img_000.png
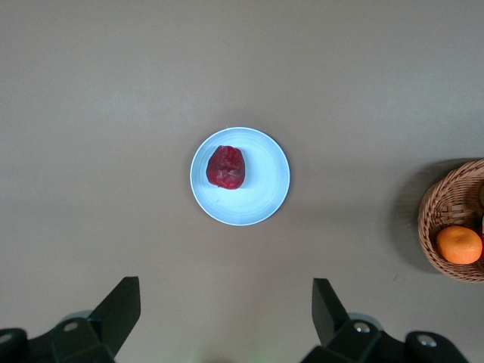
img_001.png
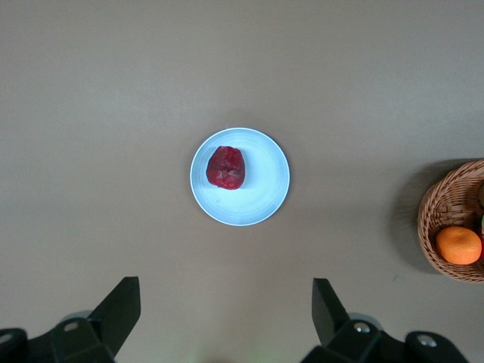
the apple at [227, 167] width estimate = 7.0 cm
